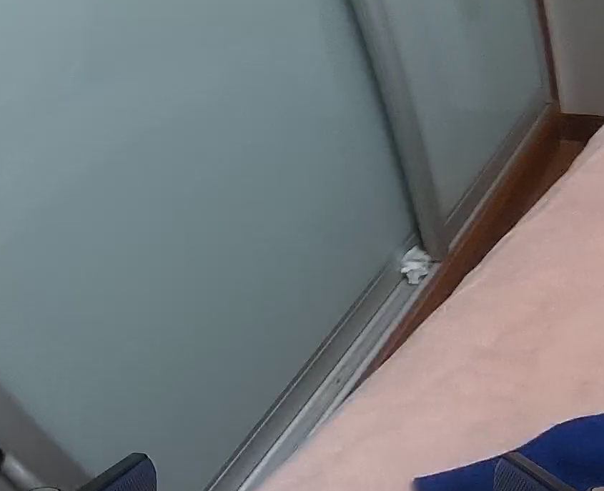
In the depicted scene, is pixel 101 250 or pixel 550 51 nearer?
pixel 101 250

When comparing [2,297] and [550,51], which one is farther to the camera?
[550,51]

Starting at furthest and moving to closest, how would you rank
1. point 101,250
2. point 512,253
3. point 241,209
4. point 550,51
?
point 550,51
point 241,209
point 101,250
point 512,253

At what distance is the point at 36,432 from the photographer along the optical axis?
1.574 ft

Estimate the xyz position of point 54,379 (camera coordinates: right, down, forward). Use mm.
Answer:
(-255, 129, 496)

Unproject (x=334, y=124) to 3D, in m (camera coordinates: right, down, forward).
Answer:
(0.046, -0.175, 0.758)

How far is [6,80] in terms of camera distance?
0.431 metres

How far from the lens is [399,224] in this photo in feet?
2.978

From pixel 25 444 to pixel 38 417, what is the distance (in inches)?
1.25

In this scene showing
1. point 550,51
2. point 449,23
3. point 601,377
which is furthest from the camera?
point 550,51

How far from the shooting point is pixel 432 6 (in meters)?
0.859

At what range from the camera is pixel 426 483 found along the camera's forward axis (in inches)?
7.04

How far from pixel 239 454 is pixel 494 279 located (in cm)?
54.0

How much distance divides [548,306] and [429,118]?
68.9 cm

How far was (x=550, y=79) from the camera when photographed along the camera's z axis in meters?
1.321

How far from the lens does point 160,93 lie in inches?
21.91

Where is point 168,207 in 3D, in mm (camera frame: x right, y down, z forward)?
(-147, -44, 583)

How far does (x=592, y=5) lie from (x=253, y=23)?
103.2 cm

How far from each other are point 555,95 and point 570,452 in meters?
1.422

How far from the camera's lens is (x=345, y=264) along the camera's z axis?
81.2 centimetres

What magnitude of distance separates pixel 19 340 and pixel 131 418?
0.550ft

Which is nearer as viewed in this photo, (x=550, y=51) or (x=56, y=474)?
(x=56, y=474)

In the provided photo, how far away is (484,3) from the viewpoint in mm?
1015
